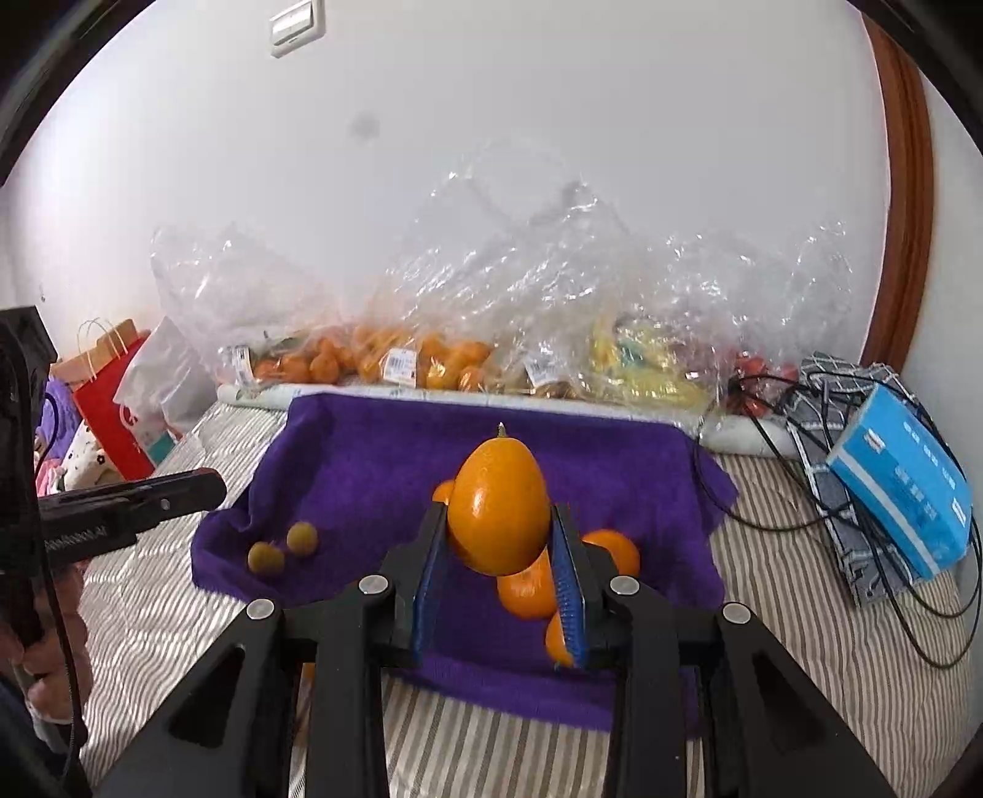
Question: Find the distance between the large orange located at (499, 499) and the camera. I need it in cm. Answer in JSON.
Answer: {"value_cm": 10.2}

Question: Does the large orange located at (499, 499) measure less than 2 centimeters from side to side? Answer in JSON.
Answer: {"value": false}

